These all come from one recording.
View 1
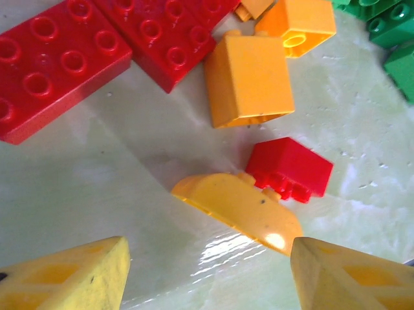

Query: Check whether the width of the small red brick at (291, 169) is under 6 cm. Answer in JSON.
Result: {"answer": true}
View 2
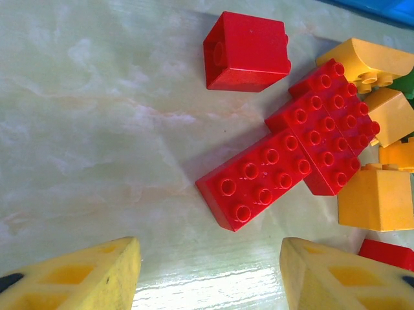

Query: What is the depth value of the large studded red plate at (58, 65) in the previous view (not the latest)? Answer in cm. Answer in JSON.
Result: {"answer_cm": 10.0}
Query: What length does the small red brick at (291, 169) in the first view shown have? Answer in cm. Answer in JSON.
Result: {"answer_cm": 4.3}
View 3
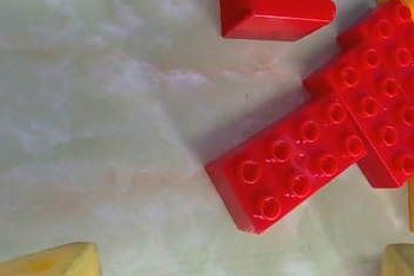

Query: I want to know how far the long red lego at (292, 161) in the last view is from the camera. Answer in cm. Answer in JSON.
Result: {"answer_cm": 19.1}
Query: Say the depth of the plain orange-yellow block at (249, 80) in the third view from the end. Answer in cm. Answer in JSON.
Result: {"answer_cm": 11.7}
